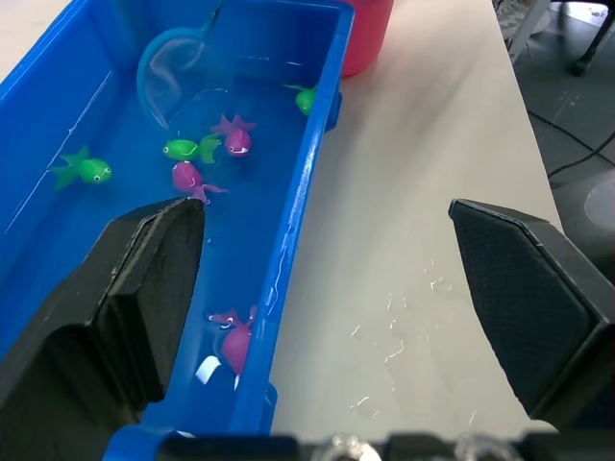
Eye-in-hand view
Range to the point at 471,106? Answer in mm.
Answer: 318
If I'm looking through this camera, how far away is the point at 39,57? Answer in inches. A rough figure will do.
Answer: 8
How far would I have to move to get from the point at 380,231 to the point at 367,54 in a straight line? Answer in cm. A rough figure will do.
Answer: 16
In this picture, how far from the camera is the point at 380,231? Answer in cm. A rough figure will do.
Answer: 25
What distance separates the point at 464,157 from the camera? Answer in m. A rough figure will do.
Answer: 0.29
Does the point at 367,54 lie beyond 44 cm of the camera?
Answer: no
